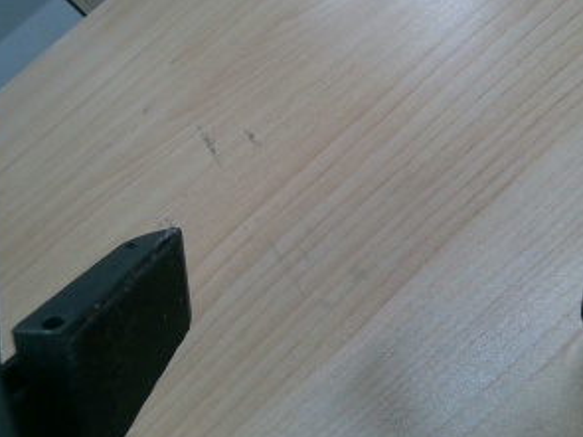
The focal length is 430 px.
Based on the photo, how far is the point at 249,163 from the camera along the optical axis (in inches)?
8.50

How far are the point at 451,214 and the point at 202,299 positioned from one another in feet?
0.359

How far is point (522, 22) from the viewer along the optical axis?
0.175 meters

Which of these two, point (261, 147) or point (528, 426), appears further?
point (261, 147)

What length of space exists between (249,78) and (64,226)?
140 millimetres

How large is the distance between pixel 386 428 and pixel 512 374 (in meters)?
0.042

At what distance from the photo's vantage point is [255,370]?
0.528ft

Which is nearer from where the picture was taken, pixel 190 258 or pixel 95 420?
pixel 95 420

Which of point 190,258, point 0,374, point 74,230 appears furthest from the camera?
point 74,230

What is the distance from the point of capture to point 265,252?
7.28 inches

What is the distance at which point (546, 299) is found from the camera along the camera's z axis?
12.3cm

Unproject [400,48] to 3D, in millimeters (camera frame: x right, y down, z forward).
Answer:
(53, -83, 204)

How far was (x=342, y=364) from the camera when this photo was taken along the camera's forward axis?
0.477ft

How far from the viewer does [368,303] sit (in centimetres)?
15.1

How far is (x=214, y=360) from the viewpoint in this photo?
6.77 inches

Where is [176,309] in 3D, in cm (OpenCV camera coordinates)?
(-2.4, 2.0, 9.5)

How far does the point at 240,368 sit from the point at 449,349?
78 millimetres

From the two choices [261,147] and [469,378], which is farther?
[261,147]

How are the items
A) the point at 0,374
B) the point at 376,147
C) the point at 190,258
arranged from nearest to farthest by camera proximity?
the point at 0,374
the point at 376,147
the point at 190,258

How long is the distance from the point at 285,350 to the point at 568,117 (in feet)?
0.440

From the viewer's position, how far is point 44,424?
65 mm

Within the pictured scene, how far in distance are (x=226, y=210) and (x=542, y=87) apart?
146 millimetres

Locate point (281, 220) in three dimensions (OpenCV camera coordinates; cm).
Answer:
(-0.4, 0.1, 18.9)
